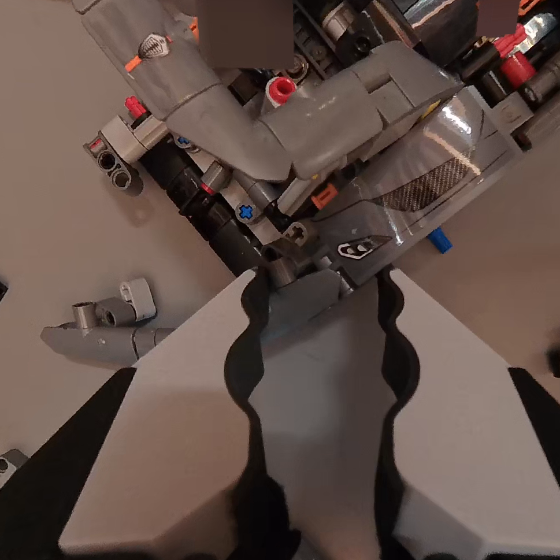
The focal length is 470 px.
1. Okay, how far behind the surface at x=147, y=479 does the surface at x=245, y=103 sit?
6.3 cm.
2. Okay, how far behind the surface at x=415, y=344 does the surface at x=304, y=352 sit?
7.9 cm.
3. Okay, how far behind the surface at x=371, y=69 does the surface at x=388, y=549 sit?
6.3 cm.
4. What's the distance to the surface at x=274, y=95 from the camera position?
11.7 cm.
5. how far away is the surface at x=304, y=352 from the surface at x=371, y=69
10.2 cm.
